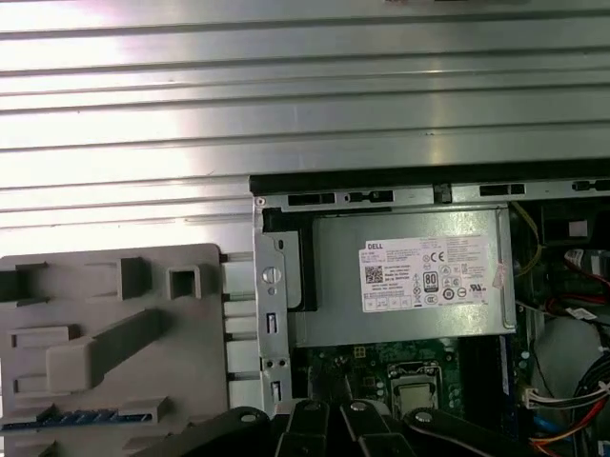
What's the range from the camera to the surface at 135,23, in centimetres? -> Close to 38.5 cm.
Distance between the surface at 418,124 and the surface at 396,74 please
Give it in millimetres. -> 57 mm
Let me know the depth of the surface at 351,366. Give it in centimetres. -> The depth is 36.4 cm.
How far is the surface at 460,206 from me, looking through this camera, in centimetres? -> 22.4 cm from the camera.
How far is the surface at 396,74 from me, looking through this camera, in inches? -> Around 15.4 in.
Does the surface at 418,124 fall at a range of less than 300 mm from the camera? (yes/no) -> No.
